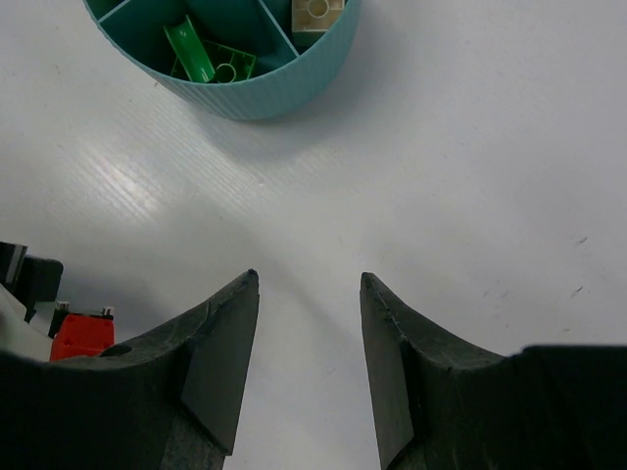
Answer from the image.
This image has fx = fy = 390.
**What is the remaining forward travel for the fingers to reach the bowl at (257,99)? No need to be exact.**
0.11 metres.

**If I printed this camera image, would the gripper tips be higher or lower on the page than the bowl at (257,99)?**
Lower.

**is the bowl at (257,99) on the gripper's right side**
No.

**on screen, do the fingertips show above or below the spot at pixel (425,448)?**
Above.

